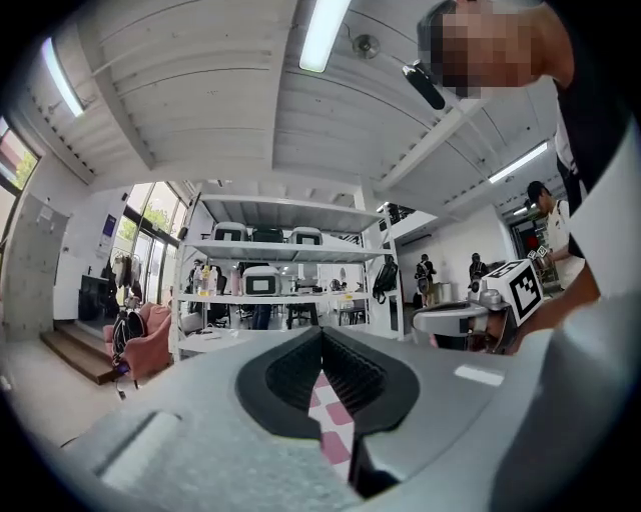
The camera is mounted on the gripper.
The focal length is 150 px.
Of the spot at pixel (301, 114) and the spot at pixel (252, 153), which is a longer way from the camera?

spot at pixel (252, 153)

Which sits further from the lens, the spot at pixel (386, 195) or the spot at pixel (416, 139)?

spot at pixel (386, 195)

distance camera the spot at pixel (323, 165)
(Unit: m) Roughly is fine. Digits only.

2.2

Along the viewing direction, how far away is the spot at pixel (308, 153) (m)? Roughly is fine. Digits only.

1.9

